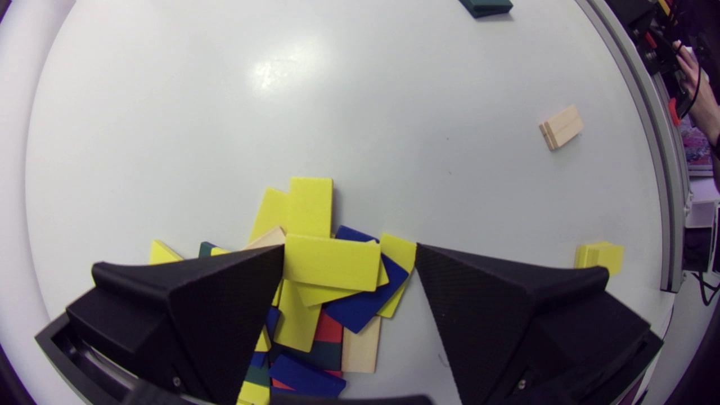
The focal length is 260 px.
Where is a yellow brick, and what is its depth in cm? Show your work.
Position in the image: (311, 190)
Edges: (287, 205), (331, 208)
Span in pixels = sqrt((331 - 287)**2 + (208 - 205)**2) = 44 px
True span ~ 2.1 cm
Depth = focal length * true span / span in pixels = 260 * 2.1 / 44 = 12.4 cm
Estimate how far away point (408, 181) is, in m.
0.132
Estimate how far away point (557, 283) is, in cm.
4.2
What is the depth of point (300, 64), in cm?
14.0
